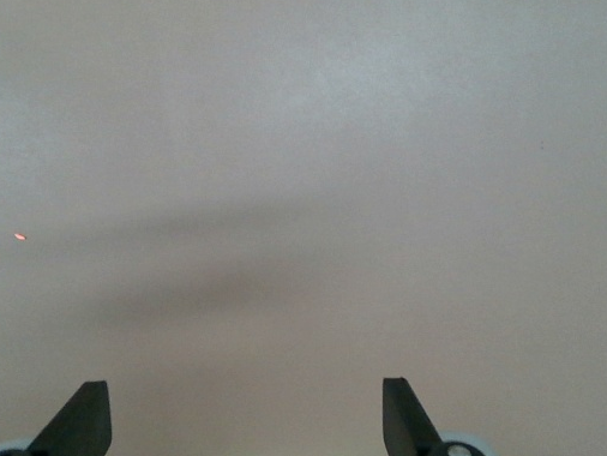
In three-dimensional space, how far apart are the spot at pixel (521,132) and the spot at pixel (592,432)?
About 17.5 in apart.
what depth is the spot at pixel (395,393) at
It's about 6.0 in away.
Let me know the depth of the spot at pixel (18,267).
24.6 in.
What's the z-distance of the spot at pixel (521,132) from the camera?
Estimated at 23.7 in.
